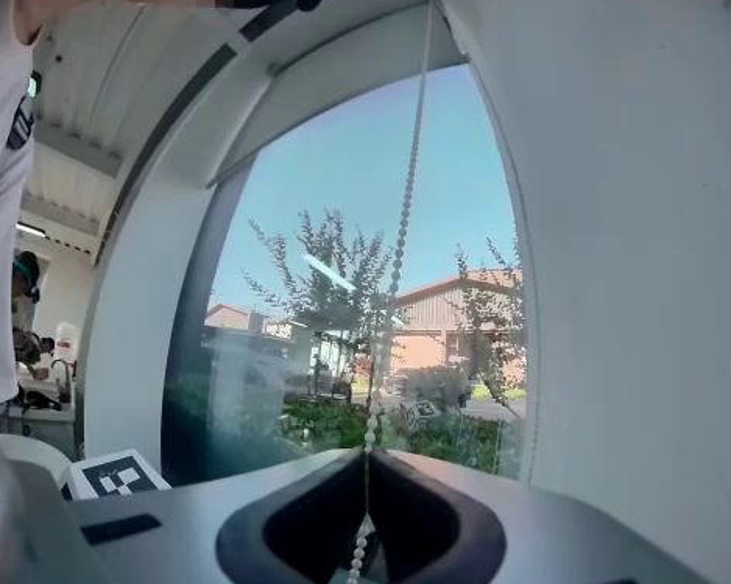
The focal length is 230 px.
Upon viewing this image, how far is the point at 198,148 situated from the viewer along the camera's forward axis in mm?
614

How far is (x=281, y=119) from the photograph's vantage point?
0.558 m

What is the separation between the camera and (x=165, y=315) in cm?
50.3

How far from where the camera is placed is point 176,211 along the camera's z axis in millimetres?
558
